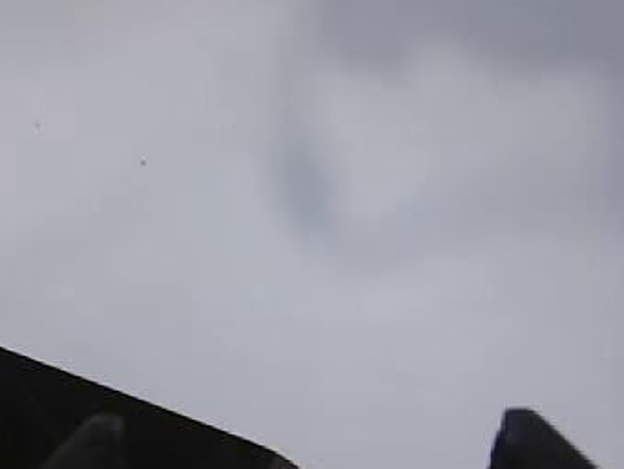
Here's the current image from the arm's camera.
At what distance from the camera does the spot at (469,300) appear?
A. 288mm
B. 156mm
A. 288mm
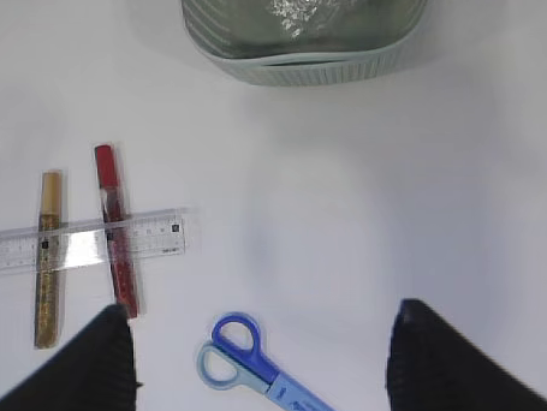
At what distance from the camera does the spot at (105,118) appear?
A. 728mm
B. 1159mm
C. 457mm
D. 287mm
C. 457mm
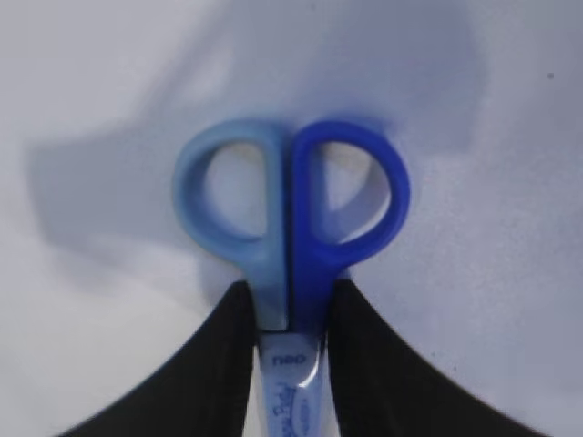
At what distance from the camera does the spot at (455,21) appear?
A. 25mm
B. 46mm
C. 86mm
C. 86mm
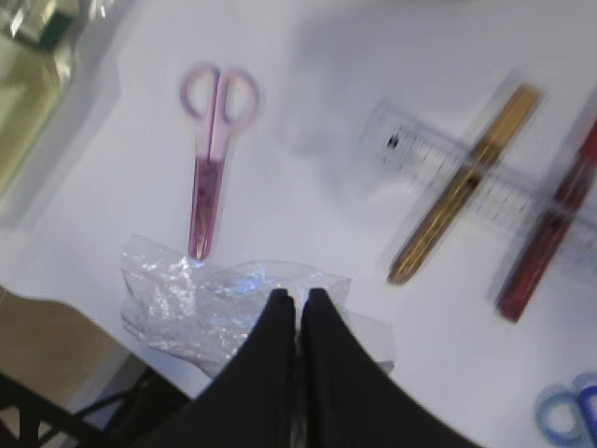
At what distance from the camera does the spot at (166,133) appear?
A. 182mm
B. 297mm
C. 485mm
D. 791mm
B. 297mm
